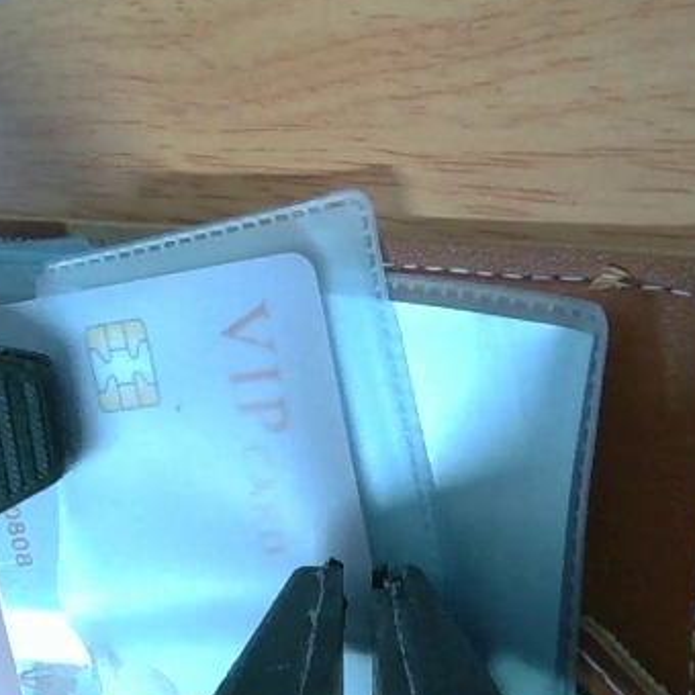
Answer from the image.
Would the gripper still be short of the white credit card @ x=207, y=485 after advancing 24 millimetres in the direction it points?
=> No.
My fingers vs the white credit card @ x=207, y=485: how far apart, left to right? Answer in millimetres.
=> 19 to the left
